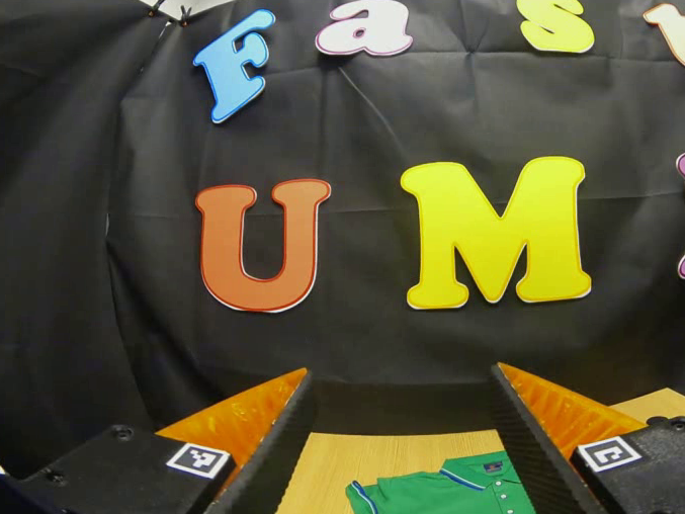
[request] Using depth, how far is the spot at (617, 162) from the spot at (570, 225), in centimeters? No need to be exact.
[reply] 19 centimetres.
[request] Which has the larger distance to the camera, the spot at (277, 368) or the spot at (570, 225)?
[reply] The spot at (277, 368).
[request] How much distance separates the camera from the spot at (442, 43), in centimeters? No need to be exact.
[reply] 51 centimetres.
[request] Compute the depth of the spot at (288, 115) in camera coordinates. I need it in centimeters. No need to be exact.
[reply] 58 centimetres.
